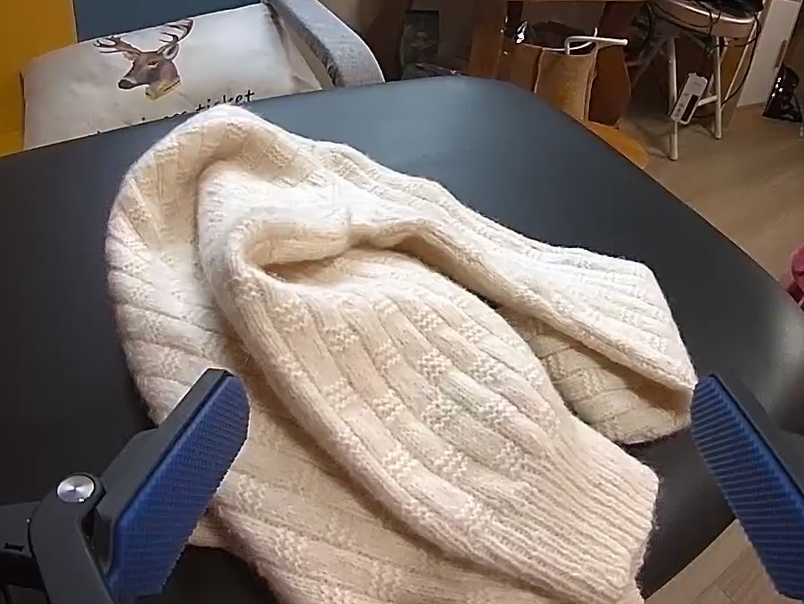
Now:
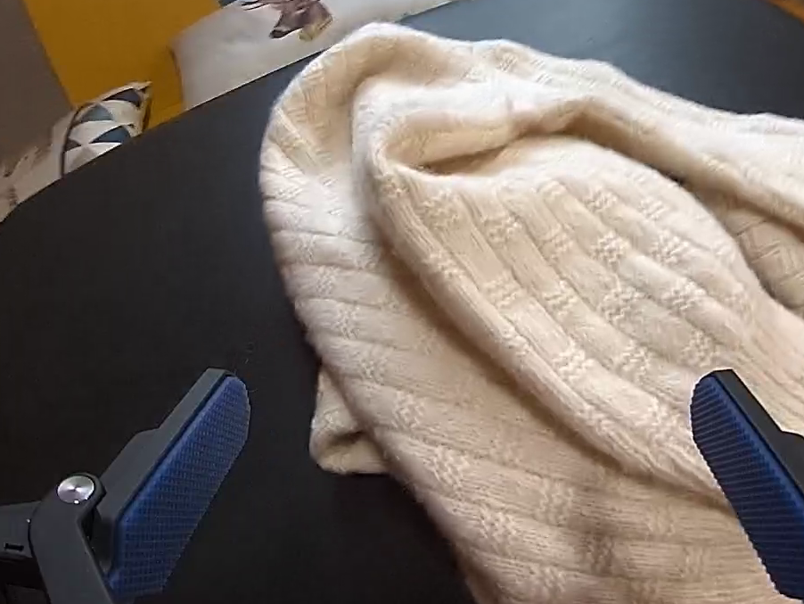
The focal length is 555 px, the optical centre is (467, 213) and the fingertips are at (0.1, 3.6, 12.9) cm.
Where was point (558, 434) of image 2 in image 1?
[386, 522]
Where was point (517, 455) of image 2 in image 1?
[350, 539]
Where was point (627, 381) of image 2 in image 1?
[446, 480]
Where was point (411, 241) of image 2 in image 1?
[261, 342]
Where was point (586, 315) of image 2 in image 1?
[410, 421]
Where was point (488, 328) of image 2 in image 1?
[327, 428]
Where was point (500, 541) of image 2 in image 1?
out of view
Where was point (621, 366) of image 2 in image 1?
[441, 467]
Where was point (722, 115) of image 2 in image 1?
[539, 246]
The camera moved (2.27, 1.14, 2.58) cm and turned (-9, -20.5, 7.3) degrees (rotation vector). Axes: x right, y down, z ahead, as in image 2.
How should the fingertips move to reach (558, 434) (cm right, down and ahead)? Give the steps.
Match in image 1: (386, 522)
Lens distortion: too large to triangulate
Depth ~ 18.5 cm
Right of the camera ~ 3.3 cm
Down from the camera ~ 7.9 cm
From the fingertips = (right, down, depth) - fingertips = (3.3, 7.9, 18.5) - (0.1, 3.6, 12.9) = (3.2, 4.3, 5.6) cm
If I closed now, would that point be between the fingertips? no
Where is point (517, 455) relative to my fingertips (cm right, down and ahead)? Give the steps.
Match in image 1: (350, 539)
Lens distortion: too large to triangulate
Depth ~ 18.4 cm
Right of the camera ~ 1.8 cm
Down from the camera ~ 8.6 cm
From the fingertips = (right, down, depth) - fingertips = (1.8, 8.6, 18.4) - (0.1, 3.6, 12.9) = (1.7, 5.0, 5.5) cm
If I closed now, would that point be between the fingertips? no
